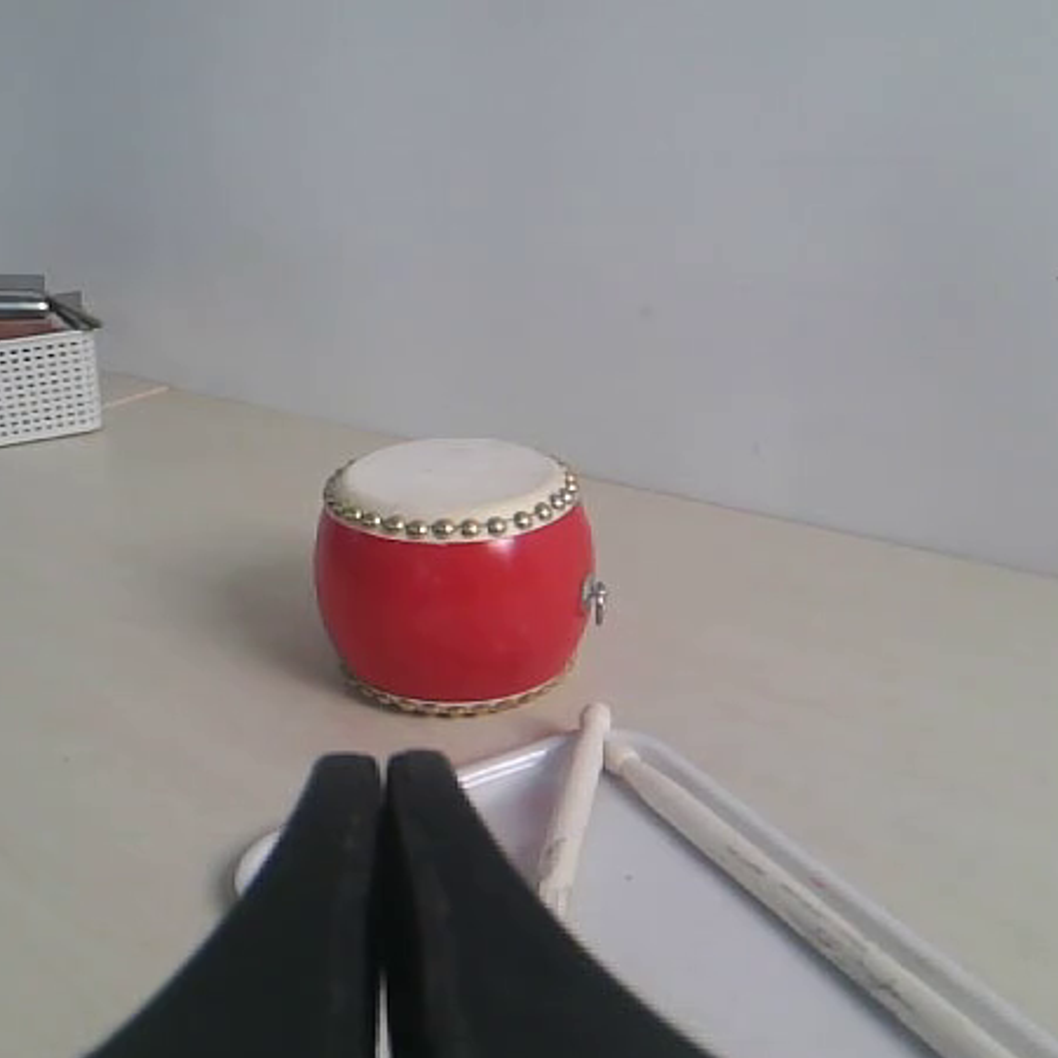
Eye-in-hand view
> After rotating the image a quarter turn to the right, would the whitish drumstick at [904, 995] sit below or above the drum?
Below
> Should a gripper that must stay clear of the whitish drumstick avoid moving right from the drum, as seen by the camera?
Yes
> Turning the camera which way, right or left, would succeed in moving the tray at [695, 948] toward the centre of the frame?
Right
